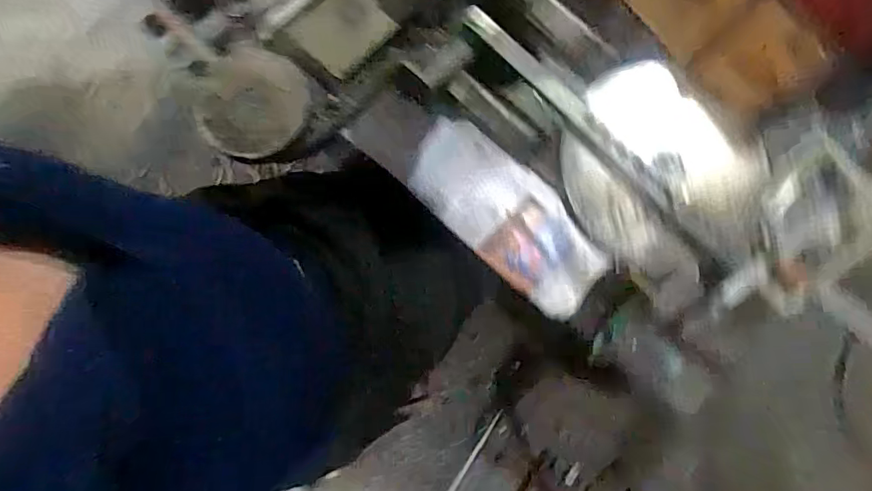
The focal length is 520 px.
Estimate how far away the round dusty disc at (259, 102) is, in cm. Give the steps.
Edge pixels: (192, 102), (313, 102)
Actual span ≈ 10.7 cm
Apparent span = 313 - 192 = 121 px
Distance from the camera = focal length · actual span / apparent span = 520 · 10.7 / 121 = 46.0 cm
